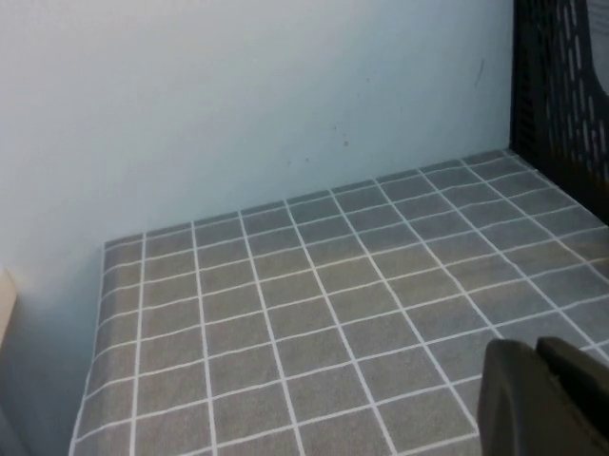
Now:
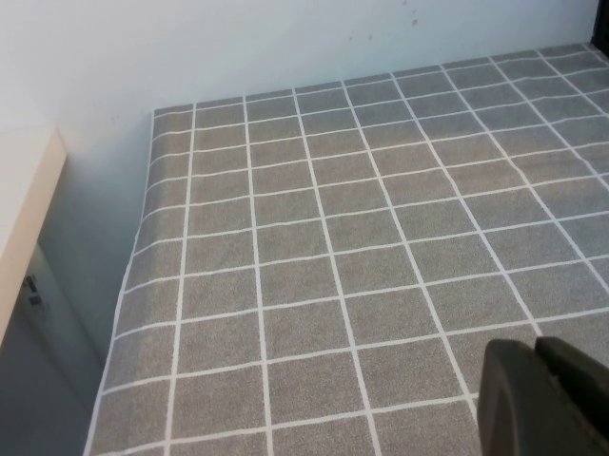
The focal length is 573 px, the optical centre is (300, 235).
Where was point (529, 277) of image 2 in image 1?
[473, 388]
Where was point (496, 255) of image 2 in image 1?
[440, 366]
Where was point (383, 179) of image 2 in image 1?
[329, 296]
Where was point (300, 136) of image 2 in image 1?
[247, 258]
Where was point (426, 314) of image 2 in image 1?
[379, 436]
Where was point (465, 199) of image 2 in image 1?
[407, 311]
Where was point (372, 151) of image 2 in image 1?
[317, 269]
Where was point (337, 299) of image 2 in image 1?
[291, 428]
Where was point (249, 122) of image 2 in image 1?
[198, 247]
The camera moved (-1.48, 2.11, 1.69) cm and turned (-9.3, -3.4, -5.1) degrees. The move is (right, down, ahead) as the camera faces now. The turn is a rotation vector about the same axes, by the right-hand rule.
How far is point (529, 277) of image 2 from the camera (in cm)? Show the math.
Match in image 1: (473, 388)
Lens distortion: small
With the camera's turn undone = (473, 388) rotated by (9.3, 3.4, 5.1) degrees = (495, 310)
Disparity in x = 495 - 529 = -34 px
Pixels from centre = 495 - 300 = 195 px
Depth = (focal length * move right - pixels from centre * move ahead) / disparity = (573 * (-1.48) - 195 * 1.69) / (-34) = (-848.04 - 329.55) / (-34) = -1177.59 / (-34) = 34.6 cm
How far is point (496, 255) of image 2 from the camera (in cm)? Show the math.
Match in image 1: (440, 366)
Lens distortion: small
With the camera's turn undone = (440, 366) rotated by (9.3, 3.4, 5.1) degrees = (465, 285)
Disparity in x = 465 - 496 = -31 px
Pixels from centre = 465 - 300 = 165 px
Depth = (focal length * move right - pixels from centre * move ahead) / disparity = (573 * (-1.48) - 165 * 1.69) / (-31) = (-848.04 - 278.85) / (-31) = -1126.89 / (-31) = 36.4 cm
